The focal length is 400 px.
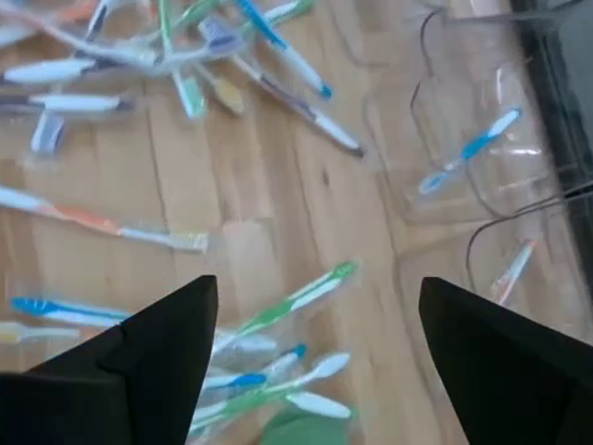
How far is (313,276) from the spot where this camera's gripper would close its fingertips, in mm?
246

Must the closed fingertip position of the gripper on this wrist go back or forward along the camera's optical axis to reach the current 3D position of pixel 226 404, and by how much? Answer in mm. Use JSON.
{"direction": "forward", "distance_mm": 188}

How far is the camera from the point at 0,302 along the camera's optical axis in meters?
0.269

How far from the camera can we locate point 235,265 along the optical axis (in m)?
0.331

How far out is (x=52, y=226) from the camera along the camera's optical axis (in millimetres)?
288

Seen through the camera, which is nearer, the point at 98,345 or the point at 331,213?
the point at 98,345

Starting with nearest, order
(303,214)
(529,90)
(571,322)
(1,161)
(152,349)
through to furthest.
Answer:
(152,349), (1,161), (303,214), (571,322), (529,90)

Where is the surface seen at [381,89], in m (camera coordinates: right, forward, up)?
(0.086, 0.414, 0.135)

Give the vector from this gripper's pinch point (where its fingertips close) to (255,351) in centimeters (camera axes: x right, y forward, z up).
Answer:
(-4.0, 21.2, -8.5)

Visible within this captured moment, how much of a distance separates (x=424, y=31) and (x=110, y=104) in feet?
1.118

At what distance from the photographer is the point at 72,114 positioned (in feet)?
0.976

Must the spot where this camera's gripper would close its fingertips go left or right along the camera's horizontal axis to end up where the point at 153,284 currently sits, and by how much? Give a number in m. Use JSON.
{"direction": "left", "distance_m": 0.117}

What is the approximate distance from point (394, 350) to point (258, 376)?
13.2 centimetres

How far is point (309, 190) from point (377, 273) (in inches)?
3.91

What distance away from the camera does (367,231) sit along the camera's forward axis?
38.0 centimetres

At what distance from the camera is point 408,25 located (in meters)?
0.442

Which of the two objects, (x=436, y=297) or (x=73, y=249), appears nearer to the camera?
(x=436, y=297)

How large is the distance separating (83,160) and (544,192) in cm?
47.8

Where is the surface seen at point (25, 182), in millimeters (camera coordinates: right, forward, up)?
(-198, 286, 29)

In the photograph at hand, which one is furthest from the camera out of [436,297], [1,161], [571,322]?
[571,322]

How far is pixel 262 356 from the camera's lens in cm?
32.3

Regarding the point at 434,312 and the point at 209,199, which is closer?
the point at 434,312

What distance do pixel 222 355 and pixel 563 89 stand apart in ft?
1.564

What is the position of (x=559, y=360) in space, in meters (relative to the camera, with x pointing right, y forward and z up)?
(0.041, 0.064, -0.022)

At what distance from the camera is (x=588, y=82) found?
444 mm

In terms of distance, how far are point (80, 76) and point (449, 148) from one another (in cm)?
35.1

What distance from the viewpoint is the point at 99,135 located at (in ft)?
1.016
